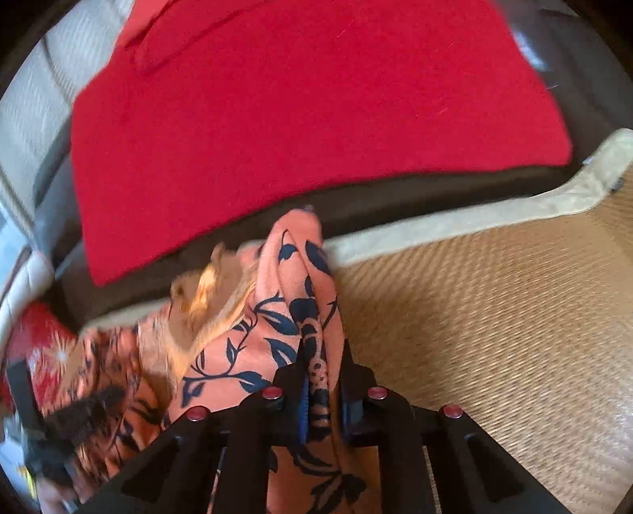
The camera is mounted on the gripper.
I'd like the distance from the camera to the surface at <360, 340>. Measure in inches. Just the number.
7.5
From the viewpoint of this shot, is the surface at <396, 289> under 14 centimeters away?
No.
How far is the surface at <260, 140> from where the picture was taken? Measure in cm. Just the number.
27.1
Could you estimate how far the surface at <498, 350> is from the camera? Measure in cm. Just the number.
14.2
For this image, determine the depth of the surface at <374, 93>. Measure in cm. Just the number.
24.0
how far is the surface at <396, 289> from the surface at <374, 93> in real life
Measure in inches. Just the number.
8.9
